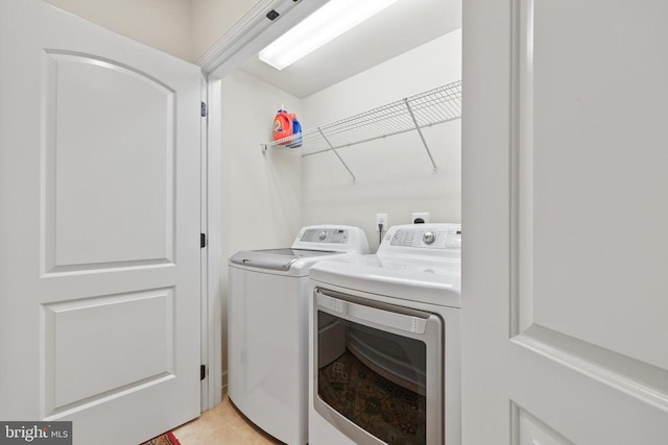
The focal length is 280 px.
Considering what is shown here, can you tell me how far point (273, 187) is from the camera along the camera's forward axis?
2363 mm

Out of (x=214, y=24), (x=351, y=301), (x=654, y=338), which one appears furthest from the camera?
(x=214, y=24)

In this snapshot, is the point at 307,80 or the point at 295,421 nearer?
the point at 295,421

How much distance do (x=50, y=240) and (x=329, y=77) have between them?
2033mm

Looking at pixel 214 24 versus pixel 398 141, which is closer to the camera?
pixel 214 24

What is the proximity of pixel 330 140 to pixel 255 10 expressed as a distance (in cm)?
110

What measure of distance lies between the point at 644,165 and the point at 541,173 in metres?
0.12

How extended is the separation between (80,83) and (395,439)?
1976mm

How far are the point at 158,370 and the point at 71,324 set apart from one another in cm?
49

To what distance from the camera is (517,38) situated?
463 mm

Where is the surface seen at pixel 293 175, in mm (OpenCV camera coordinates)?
(-369, -432, 2551)

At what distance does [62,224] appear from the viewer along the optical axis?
4.08 ft

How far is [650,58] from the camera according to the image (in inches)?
11.8

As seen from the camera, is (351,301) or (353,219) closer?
(351,301)

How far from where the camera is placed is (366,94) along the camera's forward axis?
84.6 inches

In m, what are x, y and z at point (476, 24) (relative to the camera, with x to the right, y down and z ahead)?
(0.28, -0.38, 0.54)

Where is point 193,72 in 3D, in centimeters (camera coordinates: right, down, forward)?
(-85, -91, 167)

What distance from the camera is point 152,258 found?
151 centimetres

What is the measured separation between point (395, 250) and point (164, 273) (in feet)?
4.29

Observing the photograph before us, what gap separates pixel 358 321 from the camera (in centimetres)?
101

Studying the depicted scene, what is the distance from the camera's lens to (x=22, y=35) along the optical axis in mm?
1155

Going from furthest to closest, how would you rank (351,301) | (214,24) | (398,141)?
(398,141)
(214,24)
(351,301)

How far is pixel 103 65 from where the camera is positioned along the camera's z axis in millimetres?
1355
